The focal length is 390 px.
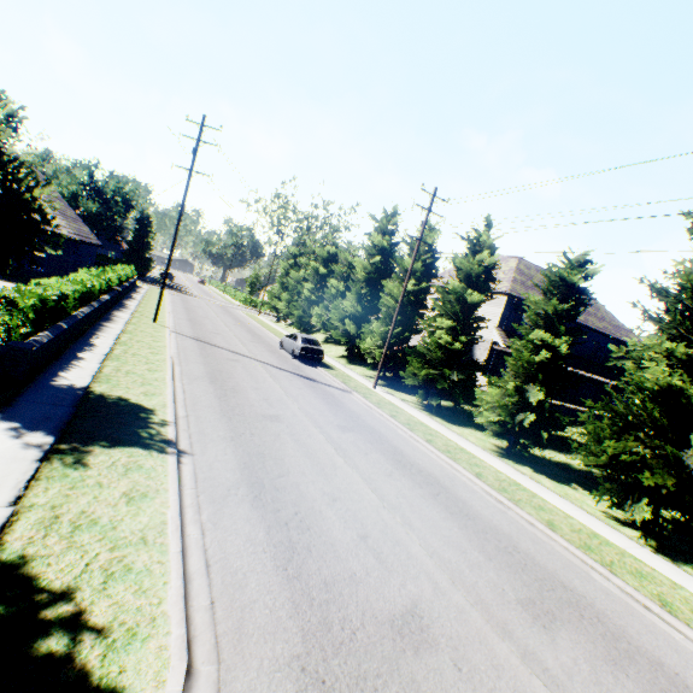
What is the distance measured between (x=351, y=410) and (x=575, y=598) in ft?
33.9

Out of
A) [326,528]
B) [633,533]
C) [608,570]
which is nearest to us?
[326,528]

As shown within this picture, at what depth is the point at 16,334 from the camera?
402 inches

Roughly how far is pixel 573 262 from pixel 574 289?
1.16m

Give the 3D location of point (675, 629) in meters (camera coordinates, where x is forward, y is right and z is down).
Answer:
(7.16, 6.22, 5.36)

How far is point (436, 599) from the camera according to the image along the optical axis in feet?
19.7

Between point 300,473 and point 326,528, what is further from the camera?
point 300,473

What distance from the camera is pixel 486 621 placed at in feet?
19.1

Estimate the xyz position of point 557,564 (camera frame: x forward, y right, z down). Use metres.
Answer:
(8.30, 4.61, 4.77)

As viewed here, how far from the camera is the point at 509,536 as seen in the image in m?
8.94

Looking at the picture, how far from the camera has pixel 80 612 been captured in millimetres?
4008

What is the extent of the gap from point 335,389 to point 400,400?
4.07 meters

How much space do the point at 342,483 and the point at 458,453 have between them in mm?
6717

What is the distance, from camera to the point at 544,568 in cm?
798

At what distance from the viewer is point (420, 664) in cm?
471

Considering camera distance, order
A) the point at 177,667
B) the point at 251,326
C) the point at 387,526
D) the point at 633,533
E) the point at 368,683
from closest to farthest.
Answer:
the point at 177,667 → the point at 368,683 → the point at 387,526 → the point at 633,533 → the point at 251,326

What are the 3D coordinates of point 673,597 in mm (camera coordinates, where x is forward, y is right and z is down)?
(8135, 7005, 5384)

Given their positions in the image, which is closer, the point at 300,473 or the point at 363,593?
the point at 363,593

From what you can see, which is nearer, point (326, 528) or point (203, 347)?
point (326, 528)

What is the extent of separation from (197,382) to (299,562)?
939cm

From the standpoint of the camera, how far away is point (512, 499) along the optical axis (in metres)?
11.2

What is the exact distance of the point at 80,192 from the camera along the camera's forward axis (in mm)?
58919

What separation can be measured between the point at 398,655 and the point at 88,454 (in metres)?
6.10
